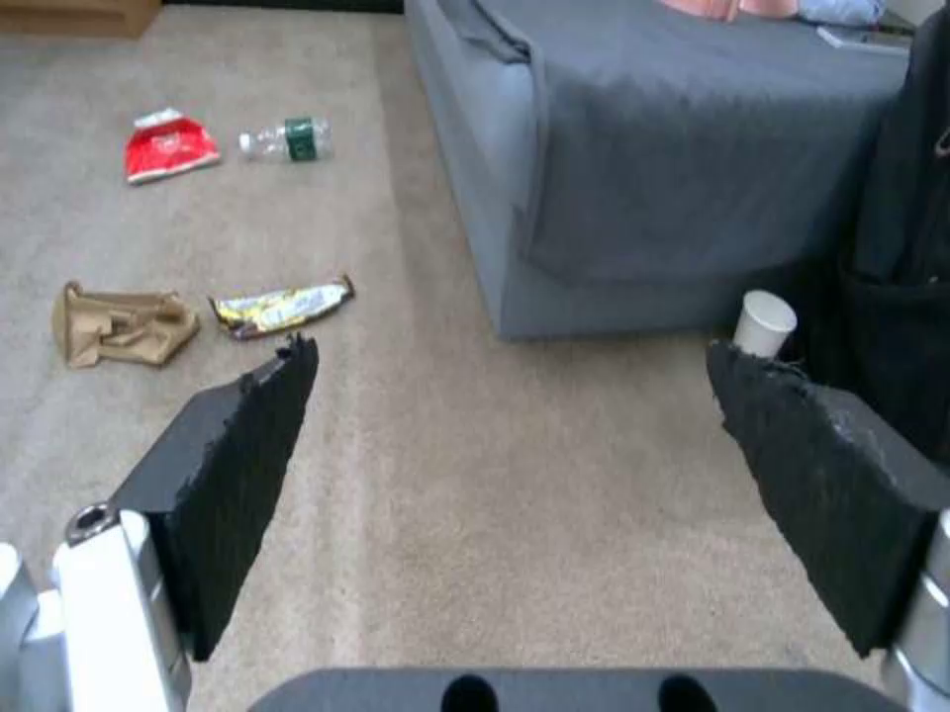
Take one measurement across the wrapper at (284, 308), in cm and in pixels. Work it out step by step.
Actual span: about 19.2 cm
Edges: (218, 320), (351, 297)
Apparent span = sqrt((351 - 218)^2 + (320 - 297)^2) = 135 px
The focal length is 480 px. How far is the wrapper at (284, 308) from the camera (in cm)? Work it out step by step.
Depth = focal length * actual span / apparent span = 480 * 19.2 / 135 = 68.3 cm
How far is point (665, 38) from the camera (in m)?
0.637
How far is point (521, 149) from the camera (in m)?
0.530
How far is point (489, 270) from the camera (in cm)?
73.5
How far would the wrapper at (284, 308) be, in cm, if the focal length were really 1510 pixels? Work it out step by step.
Depth = focal length * actual span / apparent span = 1510 * 19.2 / 135 = 214.8 cm
